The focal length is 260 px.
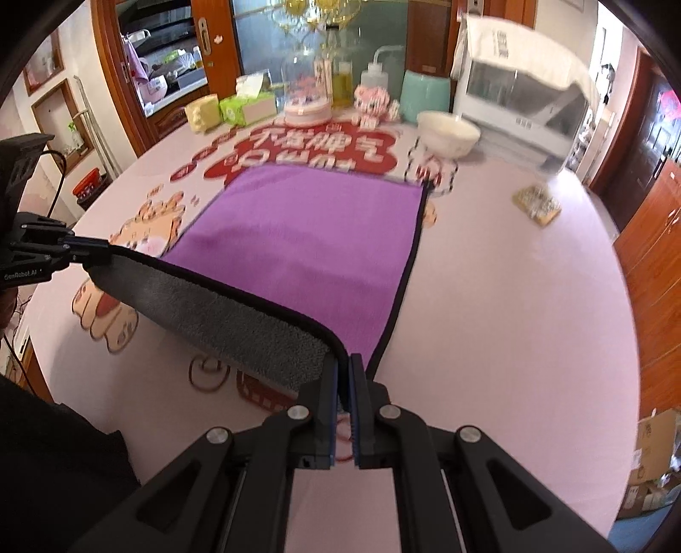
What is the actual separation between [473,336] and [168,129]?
1.777m

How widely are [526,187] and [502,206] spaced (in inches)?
4.37

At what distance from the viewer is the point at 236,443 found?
0.217ft

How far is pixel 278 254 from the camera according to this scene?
0.905 ft

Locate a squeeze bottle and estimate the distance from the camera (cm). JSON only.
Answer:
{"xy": [377, 81], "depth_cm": 43.2}

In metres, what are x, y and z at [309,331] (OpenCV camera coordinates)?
(-0.017, 0.020, 0.132)

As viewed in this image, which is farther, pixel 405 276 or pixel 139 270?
pixel 405 276

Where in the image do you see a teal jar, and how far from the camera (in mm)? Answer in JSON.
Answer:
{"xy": [426, 98], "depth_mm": 406}

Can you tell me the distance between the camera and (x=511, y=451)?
163 mm

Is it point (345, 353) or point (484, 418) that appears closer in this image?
point (345, 353)

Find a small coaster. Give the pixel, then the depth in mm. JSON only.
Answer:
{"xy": [536, 204], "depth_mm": 326}

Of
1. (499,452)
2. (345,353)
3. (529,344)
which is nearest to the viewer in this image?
(499,452)

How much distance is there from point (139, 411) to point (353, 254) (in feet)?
0.945

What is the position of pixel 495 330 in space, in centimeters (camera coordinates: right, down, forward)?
(15.5, 3.8, 22.6)

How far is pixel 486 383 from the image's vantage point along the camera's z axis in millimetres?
200

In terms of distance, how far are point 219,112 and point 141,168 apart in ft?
0.818

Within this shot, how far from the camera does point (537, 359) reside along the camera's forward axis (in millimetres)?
206

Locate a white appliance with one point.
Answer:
[524, 102]

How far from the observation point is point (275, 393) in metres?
0.204

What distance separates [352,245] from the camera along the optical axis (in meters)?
0.280

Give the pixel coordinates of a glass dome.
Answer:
[307,94]

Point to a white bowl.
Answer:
(447, 132)

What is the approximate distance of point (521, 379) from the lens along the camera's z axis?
0.198 metres
